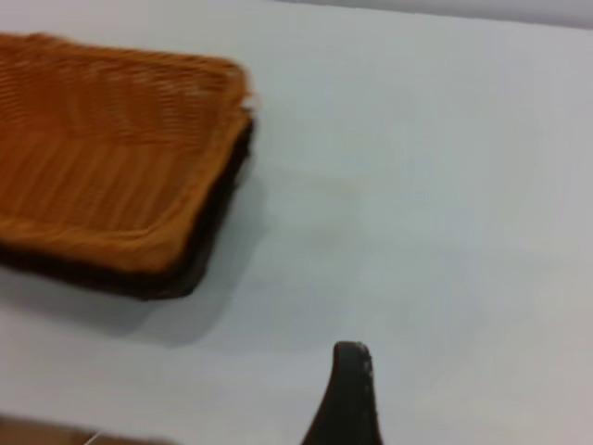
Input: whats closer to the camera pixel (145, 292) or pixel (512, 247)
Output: pixel (145, 292)
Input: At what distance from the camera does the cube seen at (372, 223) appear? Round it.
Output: No cube in view, so I can't say.
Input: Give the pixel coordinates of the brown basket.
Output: (102, 157)
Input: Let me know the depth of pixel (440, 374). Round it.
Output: 43cm
